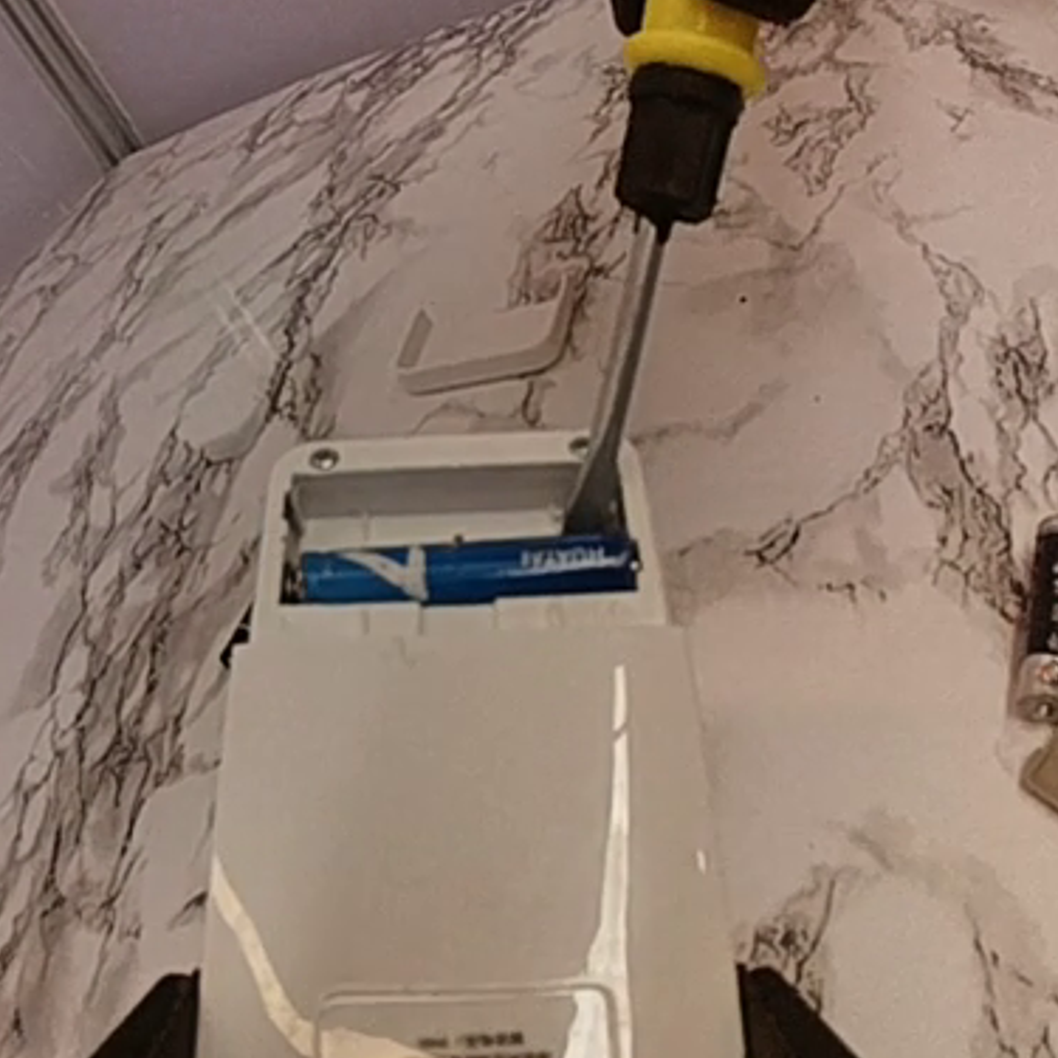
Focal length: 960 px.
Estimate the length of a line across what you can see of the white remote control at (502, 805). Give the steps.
Real size ≈ 5.3 cm
Opposite edges: (215, 805), (706, 805)
Size in the image = 706 − 215 = 491 px
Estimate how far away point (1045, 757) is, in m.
0.14
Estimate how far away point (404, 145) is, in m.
0.46
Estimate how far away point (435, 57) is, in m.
0.55
